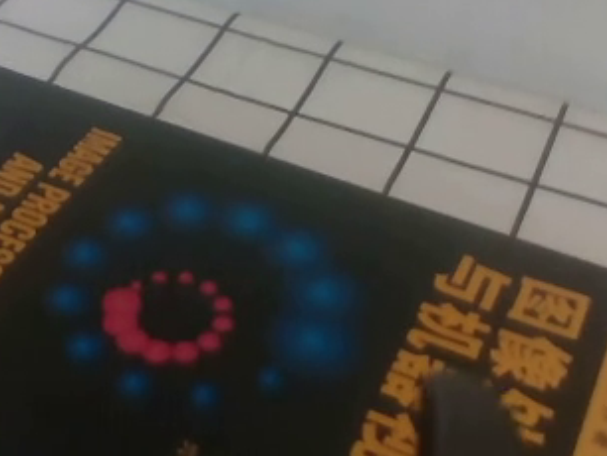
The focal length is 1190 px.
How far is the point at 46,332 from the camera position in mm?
337

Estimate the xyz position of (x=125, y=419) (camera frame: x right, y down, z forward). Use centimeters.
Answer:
(-4.7, 5.1, 31.7)

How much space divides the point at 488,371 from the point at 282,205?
0.288 feet

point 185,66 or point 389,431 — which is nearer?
point 389,431

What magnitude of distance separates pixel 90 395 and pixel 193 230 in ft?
0.237

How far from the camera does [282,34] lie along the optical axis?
1.691ft

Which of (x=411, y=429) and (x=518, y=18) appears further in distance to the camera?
(x=518, y=18)

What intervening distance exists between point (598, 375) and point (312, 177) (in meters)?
0.112

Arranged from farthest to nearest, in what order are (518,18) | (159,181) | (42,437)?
(518,18), (159,181), (42,437)

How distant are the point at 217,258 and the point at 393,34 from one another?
7.11 inches

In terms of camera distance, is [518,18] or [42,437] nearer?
[42,437]

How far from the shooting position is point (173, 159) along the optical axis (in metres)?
0.398

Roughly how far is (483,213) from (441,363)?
11.1cm

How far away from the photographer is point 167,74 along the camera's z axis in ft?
1.604

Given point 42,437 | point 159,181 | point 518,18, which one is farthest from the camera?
point 518,18

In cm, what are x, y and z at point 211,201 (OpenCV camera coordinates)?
(-3.0, -0.9, 38.4)

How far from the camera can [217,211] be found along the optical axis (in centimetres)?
38.1

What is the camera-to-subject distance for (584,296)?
36.6 centimetres

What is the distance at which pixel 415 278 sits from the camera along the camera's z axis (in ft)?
1.199

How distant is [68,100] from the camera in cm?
41.8

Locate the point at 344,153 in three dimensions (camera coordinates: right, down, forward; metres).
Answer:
(0.015, -0.028, 0.459)

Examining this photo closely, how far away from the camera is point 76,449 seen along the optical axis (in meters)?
0.308

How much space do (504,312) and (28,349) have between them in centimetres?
13.9
